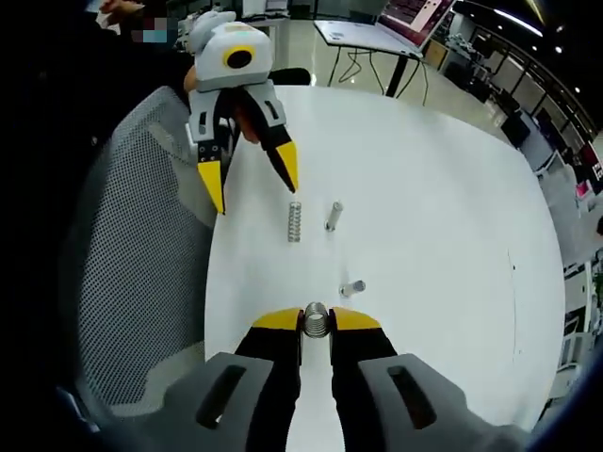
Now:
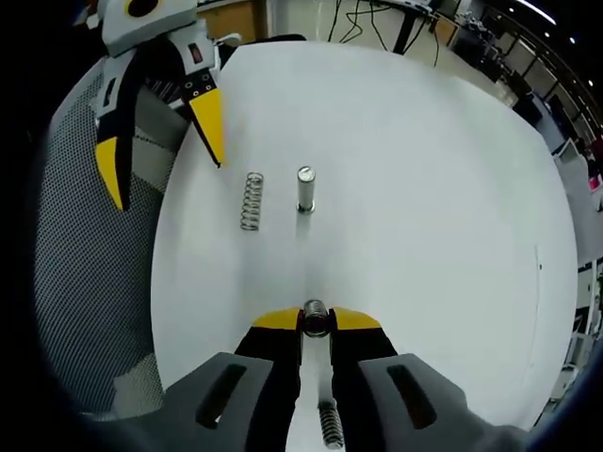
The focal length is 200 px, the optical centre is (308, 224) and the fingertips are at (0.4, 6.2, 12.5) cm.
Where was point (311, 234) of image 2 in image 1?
[335, 247]
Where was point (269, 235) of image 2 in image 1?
[307, 246]
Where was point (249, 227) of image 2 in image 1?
[294, 240]
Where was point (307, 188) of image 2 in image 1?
[336, 213]
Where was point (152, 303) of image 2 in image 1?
[206, 298]
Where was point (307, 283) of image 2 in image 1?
[331, 286]
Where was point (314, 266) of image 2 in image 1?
[336, 273]
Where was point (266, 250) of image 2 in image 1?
[305, 256]
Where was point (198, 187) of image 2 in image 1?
[250, 208]
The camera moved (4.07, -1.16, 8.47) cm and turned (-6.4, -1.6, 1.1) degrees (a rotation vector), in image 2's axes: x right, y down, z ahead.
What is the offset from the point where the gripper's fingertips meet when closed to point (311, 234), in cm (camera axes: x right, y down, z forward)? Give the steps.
Same point in image 1: (335, 247)
Lens distortion: small
Corrected for the turn = (335, 247) rotated by (6.4, 1.6, -1.1) degrees = (341, 224)
Shift in x = 341 − 311 = 30 px
Pixels from centre = 341 − 308 = 33 px
Depth = (focal length × move right − pixels from centre × move ahead) / shift = (200 × 4.07 − 33 × 8.47) / 30 = (814 − 279.51) / 30 = 534.49 / 30 = 17.8 cm
Right of the camera = (x − centre x) × depth / focal length = (311 − 308) × 17.8 / 200 = 0.3 cm
Down from the camera = (y − centre y) × depth / focal length = (234 − 224) × 17.8 / 200 = 0.9 cm
Offset = (right, down, depth) − fingertips = (0.3, 0.9, 17.8) − (0.4, 6.2, 12.5) = (-0.1, -5.3, 5.3) cm
Between the fingers? no
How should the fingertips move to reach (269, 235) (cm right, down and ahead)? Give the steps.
Same point in image 1: (307, 246)
Lens distortion: small
Corrected for the turn = (307, 246) rotated by (6.4, 1.6, -1.1) degrees = (313, 224)
Shift in x = 313 − 269 = 44 px
Pixels from centre = 313 − 308 = 5 px
Depth = (focal length × move right − pixels from centre × move ahead) / shift = (200 × 4.07 − 5 × 8.47) / 44 = (814 − 42.35) / 44 = 771.65 / 44 = 17.5 cm
Right of the camera = (x − centre x) × depth / focal length = (269 − 308) × 17.5 / 200 = -3.4 cm
Down from the camera = (y − centre y) × depth / focal length = (235 − 224) × 17.5 / 200 = 1.0 cm
Offset = (right, down, depth) − fingertips = (-3.4, 1.0, 17.5) − (0.4, 6.2, 12.5) = (-3.8, -5.2, 5.0) cm
Between the fingers? no
